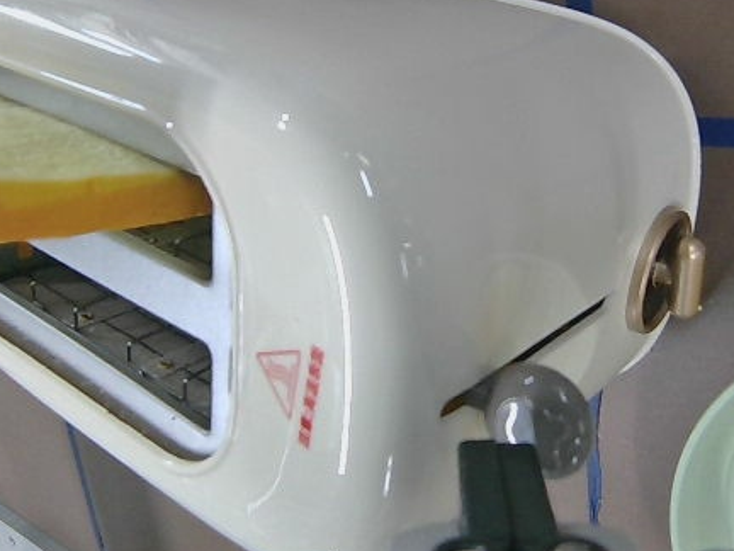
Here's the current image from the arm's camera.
Hey, how wide's the grey lever knob at pixel column 537, row 414?
-> 1.5 centimetres
How long is the grey lever knob at pixel column 537, row 414 in actual size?
[A] 0.3 centimetres
[B] 0.6 centimetres
[C] 1.2 centimetres
[D] 2.4 centimetres
-> [D] 2.4 centimetres
